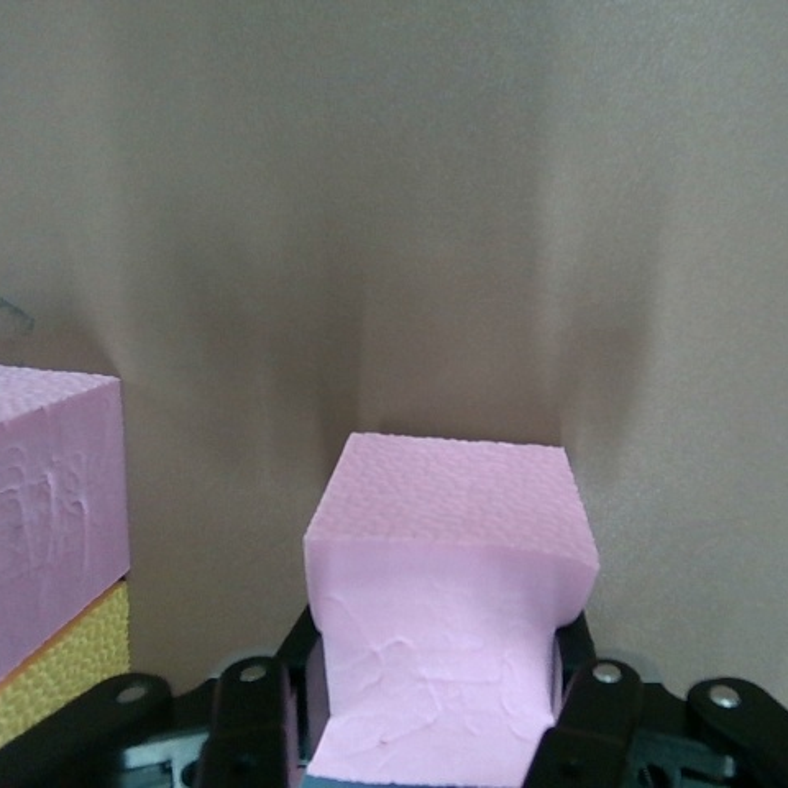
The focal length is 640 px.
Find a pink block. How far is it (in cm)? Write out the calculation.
Location: (41, 493)
Opposite edges: (42, 371), (42, 644)
Apparent size = 644 - 371 = 273 px
Real size ≈ 7.3 cm
Depth = focal length · real size / apparent size = 640 · 7.3 / 273 = 17.1 cm
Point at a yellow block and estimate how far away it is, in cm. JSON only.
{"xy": [89, 652], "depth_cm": 18.6}
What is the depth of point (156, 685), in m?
0.110
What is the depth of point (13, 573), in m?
0.152
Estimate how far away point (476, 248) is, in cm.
17.1
